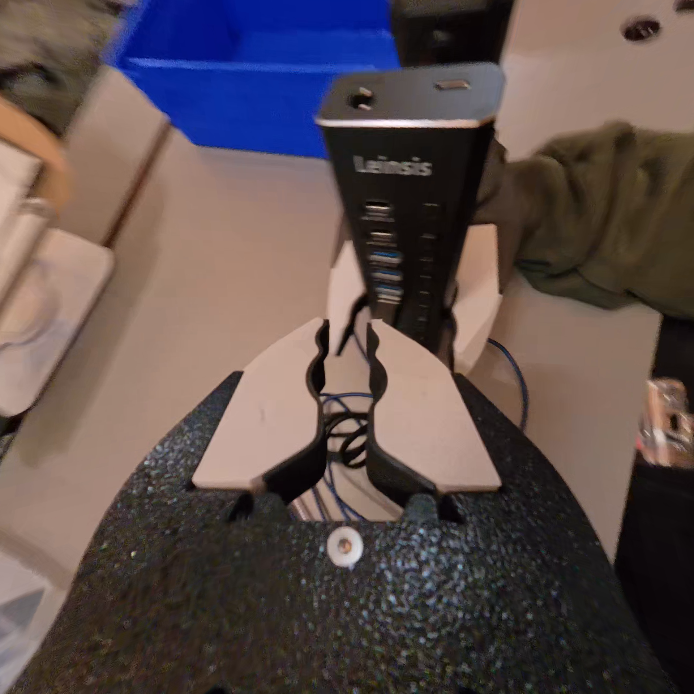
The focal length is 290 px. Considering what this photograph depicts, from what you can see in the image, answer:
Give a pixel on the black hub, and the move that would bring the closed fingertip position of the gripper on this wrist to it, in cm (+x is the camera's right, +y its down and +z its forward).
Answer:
(405, 195), offset (2.1, -4.1, -4.3)

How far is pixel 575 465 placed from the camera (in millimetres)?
230

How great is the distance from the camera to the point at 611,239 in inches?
8.14

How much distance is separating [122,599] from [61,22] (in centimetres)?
316.4

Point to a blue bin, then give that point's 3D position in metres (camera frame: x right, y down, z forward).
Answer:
(240, 86), at (-0.099, -0.242, 0.271)

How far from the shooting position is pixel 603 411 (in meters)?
0.234

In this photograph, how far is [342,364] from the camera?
0.285m

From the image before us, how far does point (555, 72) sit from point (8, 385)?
2.345 ft

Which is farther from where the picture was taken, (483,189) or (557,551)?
(483,189)

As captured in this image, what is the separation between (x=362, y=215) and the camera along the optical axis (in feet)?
0.379

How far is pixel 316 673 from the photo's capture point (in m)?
0.037

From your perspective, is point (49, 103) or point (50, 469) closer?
point (50, 469)

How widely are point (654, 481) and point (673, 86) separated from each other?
0.371 meters

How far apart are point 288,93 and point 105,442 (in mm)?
397

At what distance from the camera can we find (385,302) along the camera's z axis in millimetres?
171

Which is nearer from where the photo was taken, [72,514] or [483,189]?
[483,189]

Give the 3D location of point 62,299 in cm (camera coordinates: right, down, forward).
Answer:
(-35.7, -5.9, 36.5)

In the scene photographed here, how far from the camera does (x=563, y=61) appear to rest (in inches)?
12.18

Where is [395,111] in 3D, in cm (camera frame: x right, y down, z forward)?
(1.3, -6.5, 8.0)
